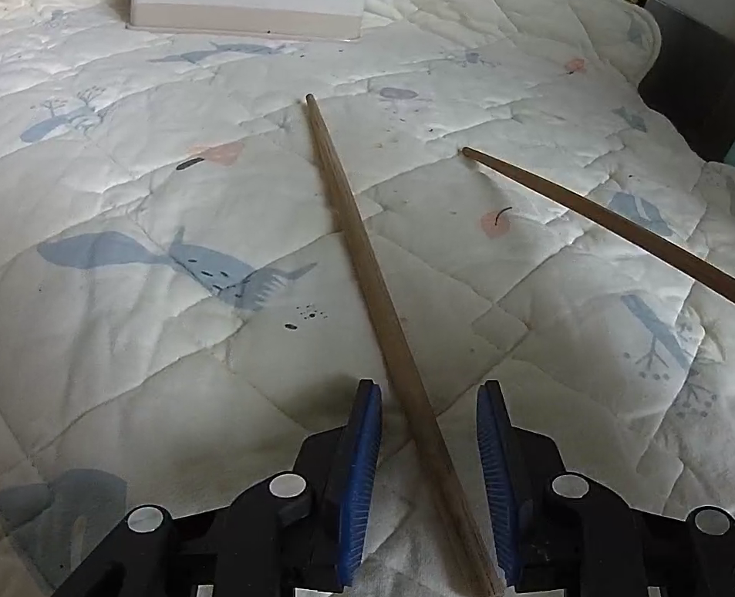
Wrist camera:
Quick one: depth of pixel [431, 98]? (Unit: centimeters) roughly 28.0 centimeters
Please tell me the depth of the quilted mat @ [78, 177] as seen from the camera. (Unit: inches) roughly 6.7 inches
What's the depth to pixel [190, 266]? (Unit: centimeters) roughly 15.2 centimeters
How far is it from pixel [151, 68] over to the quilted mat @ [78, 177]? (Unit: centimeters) roughly 12.0 centimeters
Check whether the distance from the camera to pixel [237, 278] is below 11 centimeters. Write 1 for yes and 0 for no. 0
